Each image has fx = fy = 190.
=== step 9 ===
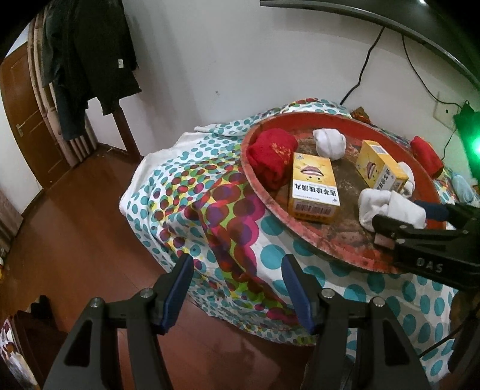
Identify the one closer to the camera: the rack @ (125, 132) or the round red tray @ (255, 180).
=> The round red tray
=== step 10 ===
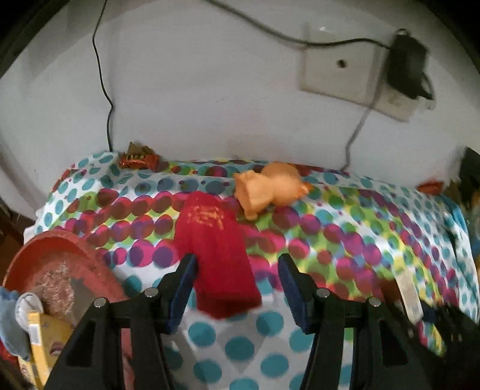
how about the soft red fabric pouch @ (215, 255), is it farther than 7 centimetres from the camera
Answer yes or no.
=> Yes
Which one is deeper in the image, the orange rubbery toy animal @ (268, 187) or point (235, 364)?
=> The orange rubbery toy animal @ (268, 187)
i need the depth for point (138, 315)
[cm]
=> 5.7 centimetres
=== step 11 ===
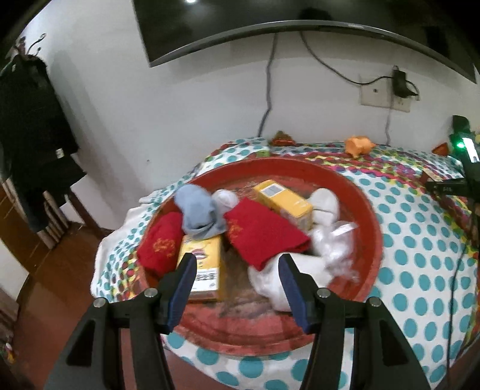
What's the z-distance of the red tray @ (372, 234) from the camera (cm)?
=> 17.5 centimetres
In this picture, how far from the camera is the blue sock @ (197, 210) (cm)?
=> 21.5 centimetres
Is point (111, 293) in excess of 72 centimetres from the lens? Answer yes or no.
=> No
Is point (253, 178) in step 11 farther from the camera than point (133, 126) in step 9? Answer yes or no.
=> No
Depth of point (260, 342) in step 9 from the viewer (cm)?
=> 58.1 centimetres
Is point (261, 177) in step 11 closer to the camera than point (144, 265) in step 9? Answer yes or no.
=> Yes
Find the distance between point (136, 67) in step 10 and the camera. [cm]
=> 15.3 centimetres
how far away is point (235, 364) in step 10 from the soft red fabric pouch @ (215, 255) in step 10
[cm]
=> 10.0 centimetres
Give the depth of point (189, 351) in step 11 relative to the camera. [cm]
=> 14.7 centimetres
